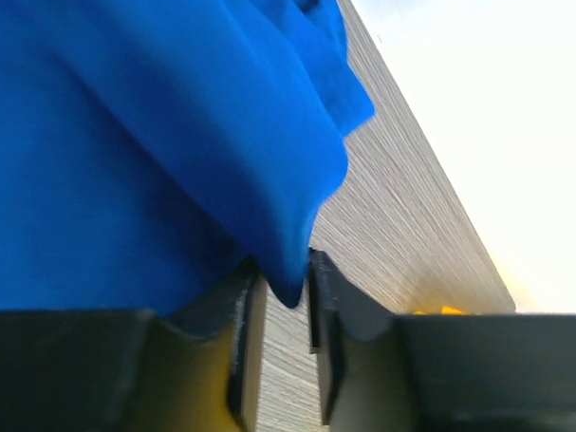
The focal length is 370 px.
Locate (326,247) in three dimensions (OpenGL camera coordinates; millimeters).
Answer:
(24, -19, -231)

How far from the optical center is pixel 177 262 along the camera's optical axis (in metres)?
0.148

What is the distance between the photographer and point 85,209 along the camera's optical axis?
0.421 feet

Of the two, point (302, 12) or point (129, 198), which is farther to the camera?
point (302, 12)

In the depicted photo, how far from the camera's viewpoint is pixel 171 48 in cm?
11.5

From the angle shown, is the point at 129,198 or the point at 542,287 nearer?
the point at 129,198

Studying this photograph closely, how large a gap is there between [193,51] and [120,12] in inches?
0.90

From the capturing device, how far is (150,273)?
0.468 ft

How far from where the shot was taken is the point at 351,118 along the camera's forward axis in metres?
0.187

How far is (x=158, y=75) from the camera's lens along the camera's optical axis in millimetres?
117

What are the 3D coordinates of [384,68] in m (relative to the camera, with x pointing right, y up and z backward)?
(0.064, 0.098, -0.244)

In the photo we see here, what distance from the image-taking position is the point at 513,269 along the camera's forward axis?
40.5 cm

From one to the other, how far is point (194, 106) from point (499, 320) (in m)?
0.110

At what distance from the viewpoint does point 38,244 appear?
12.2cm

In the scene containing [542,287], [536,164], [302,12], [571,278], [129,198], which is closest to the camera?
[129,198]

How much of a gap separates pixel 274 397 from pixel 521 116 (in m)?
0.228

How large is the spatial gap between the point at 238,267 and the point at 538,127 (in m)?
0.215

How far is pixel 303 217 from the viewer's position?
5.46 inches

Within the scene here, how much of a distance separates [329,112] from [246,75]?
6.1cm

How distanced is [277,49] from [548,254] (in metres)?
0.338

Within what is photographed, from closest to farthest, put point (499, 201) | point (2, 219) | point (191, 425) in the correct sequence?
point (191, 425) → point (2, 219) → point (499, 201)

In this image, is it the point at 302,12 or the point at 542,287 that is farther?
the point at 542,287

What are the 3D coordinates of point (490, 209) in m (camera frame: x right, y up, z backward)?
(0.183, 0.006, -0.331)
